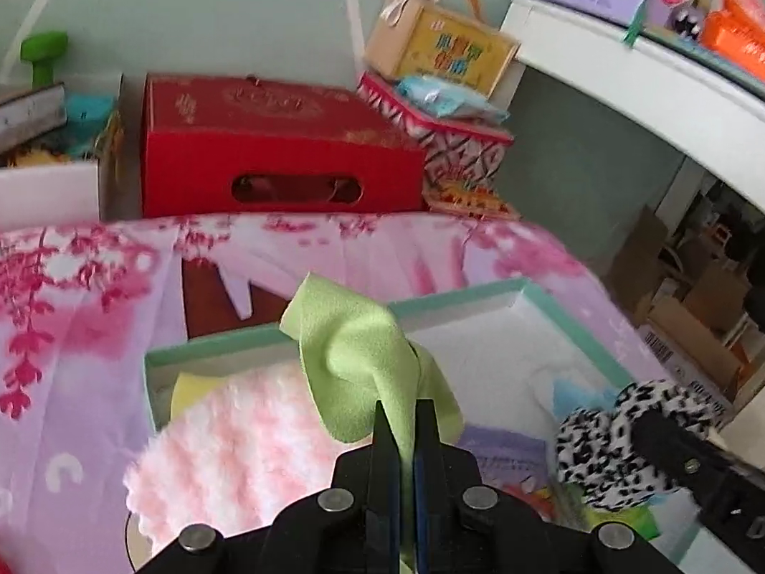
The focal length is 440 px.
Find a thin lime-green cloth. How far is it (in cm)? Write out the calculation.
Pixel: (357, 358)
Edge pixels: (326, 427), (425, 349)
Apparent size = sqrt((425 - 326)^2 + (427 - 349)^2) = 126 px
Actual size ≈ 3.6 cm
Depth = focal length * actual size / apparent size = 440 * 3.6 / 126 = 12.6 cm
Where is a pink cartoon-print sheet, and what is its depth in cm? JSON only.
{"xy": [26, 345], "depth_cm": 19.0}
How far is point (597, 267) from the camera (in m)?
1.59
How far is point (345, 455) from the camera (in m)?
0.10
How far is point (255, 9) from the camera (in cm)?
51.9
